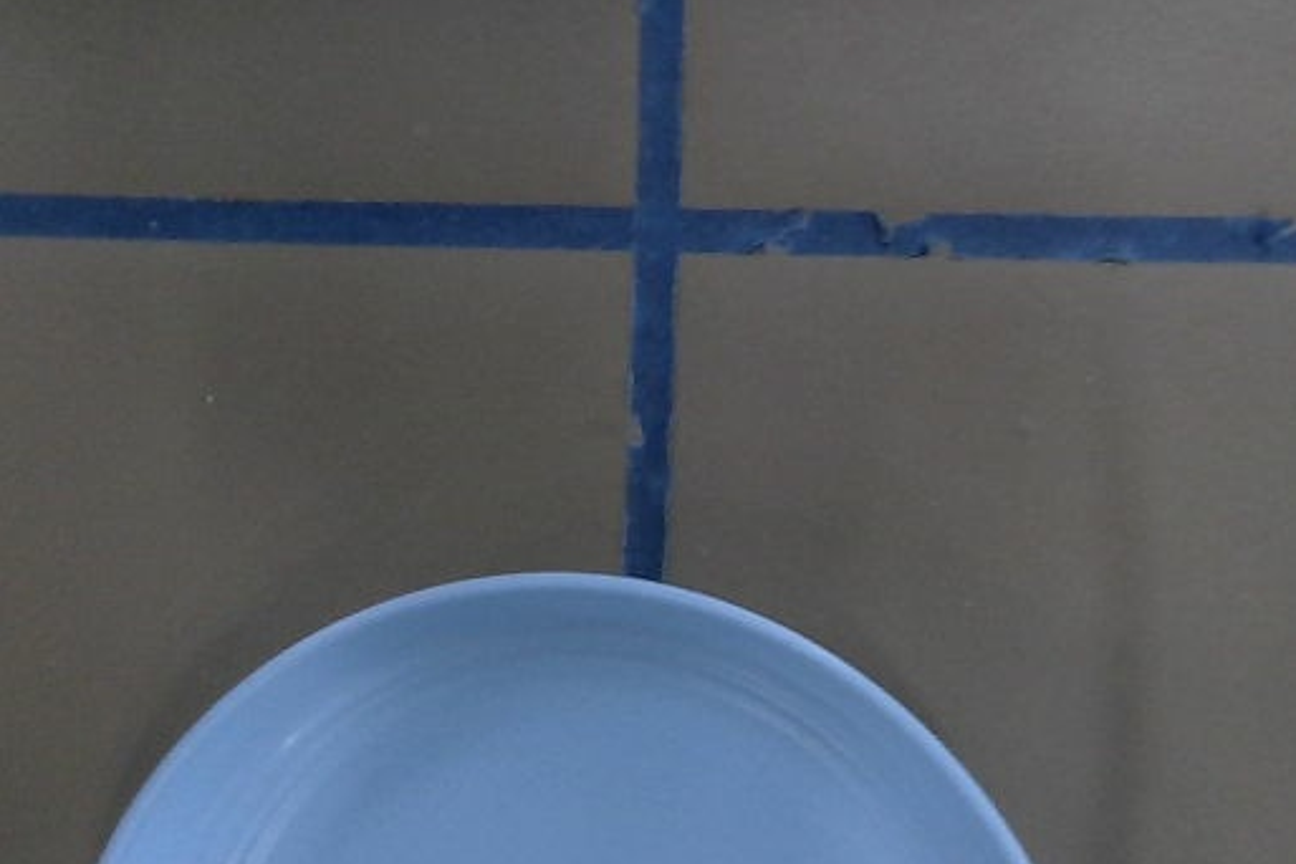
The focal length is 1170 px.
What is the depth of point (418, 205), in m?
0.256
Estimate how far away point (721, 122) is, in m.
0.253
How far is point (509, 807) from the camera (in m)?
0.247
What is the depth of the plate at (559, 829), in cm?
22.7
